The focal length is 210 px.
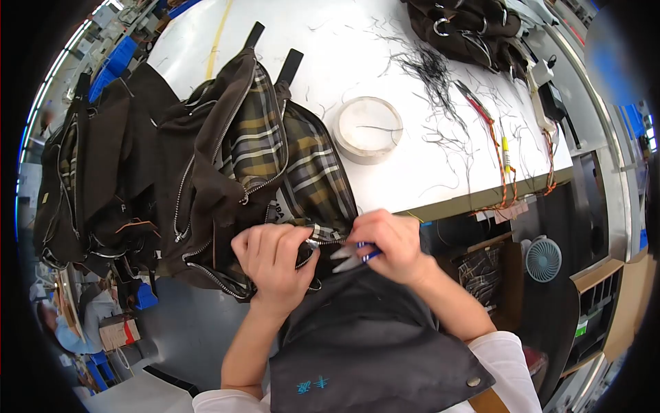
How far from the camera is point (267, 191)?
215mm

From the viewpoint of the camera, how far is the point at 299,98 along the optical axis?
1.017 ft

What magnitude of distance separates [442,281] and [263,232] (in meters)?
0.230

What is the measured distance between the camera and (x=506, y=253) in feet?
2.223

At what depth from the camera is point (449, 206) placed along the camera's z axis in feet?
0.926

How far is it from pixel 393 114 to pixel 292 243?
0.679 ft

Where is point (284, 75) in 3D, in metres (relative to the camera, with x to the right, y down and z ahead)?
(-0.079, -0.185, 0.251)

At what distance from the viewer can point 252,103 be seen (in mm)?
250

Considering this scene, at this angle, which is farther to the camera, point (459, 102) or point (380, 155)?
point (459, 102)

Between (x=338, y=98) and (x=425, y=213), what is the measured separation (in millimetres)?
222

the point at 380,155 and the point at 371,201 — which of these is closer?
the point at 380,155

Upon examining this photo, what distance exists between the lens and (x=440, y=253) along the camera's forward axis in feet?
2.923

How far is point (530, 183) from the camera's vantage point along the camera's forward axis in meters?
0.267

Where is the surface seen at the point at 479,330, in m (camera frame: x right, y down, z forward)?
(0.212, 0.189, 0.228)

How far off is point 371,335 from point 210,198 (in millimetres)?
272

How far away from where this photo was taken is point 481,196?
27.4cm

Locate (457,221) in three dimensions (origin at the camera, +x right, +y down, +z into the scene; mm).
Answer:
(563, 74, 908)

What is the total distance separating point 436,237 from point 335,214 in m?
0.832

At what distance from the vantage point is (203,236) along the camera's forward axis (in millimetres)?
181

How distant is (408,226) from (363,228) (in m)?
0.052
